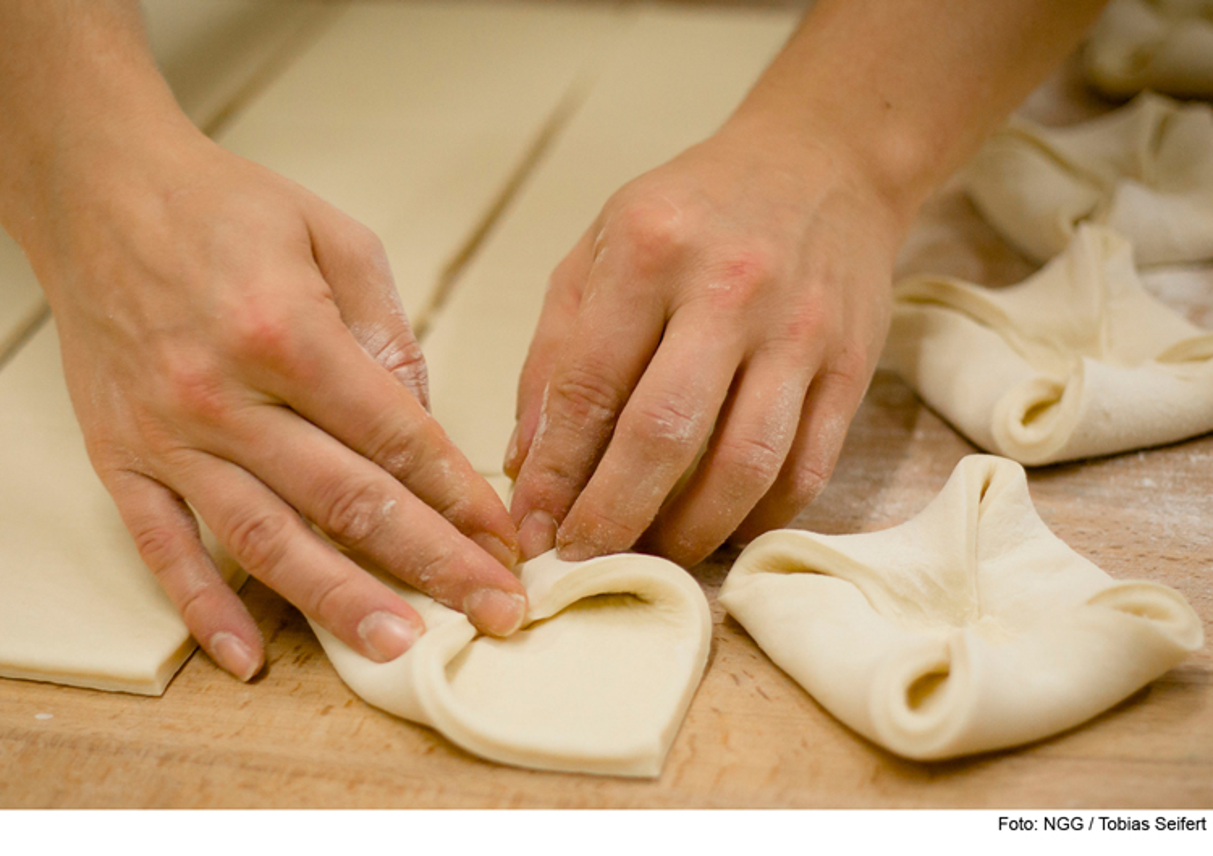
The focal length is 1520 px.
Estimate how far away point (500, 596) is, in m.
0.455
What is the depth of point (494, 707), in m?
0.442
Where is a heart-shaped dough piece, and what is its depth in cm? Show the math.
Location: (555, 667)
Opposite edges: (355, 690), (707, 648)
Size in pixels = √((707 − 355)² + (690 − 648)²) = 354 px
Actual size ≈ 10.5 cm
Depth = focal length × actual size ÷ size in pixels = 1520 × 10.5 ÷ 354 = 45.1 cm
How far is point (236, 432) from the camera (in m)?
0.456
